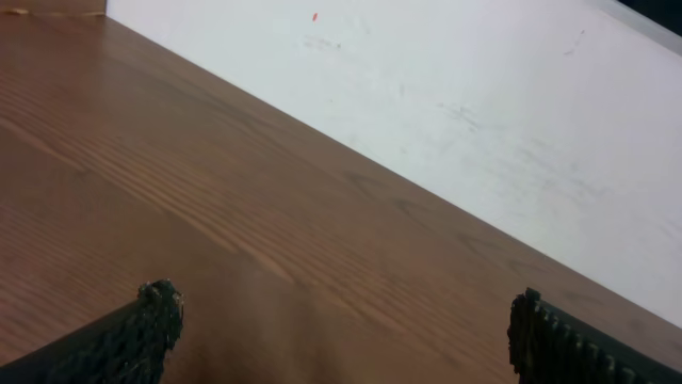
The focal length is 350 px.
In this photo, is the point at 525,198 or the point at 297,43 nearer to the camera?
the point at 297,43

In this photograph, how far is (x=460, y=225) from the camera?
57.4 centimetres

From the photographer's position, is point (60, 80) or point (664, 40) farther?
point (664, 40)

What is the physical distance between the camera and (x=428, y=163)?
0.612 m

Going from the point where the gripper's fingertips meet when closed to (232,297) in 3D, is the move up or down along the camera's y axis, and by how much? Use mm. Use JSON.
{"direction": "down", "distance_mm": 50}

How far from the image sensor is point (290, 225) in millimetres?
380

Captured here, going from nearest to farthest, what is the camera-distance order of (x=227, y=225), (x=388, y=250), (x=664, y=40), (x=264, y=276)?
1. (x=264, y=276)
2. (x=227, y=225)
3. (x=388, y=250)
4. (x=664, y=40)

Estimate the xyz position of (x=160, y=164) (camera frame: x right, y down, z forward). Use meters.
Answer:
(-0.193, -0.029, 0.364)

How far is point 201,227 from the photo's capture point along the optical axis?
1.053ft

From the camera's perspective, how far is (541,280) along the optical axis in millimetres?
550

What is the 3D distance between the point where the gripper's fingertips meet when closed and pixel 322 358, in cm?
20.0

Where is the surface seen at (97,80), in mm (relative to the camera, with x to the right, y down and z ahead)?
(-312, -141, 435)

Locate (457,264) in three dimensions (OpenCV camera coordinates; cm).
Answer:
(15.6, 9.8, 47.3)

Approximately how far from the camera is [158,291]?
91mm

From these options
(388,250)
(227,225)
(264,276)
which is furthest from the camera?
(388,250)

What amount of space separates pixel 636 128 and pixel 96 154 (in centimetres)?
72.1

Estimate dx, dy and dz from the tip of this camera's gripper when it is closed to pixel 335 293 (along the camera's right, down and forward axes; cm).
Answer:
(-0.7, 6.3, 23.5)

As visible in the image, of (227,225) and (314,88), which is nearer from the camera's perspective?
(227,225)

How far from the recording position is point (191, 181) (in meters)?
0.364

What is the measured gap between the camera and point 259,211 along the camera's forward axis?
1.235ft

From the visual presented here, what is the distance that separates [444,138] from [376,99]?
132mm

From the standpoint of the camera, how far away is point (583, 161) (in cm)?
56.2

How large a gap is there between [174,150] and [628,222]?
721 mm

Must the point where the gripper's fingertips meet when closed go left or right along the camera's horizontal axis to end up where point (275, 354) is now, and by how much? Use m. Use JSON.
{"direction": "left", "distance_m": 0.049}

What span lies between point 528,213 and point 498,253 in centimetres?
11.9

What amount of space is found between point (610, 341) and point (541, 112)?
56.2cm

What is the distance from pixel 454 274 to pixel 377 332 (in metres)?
0.177
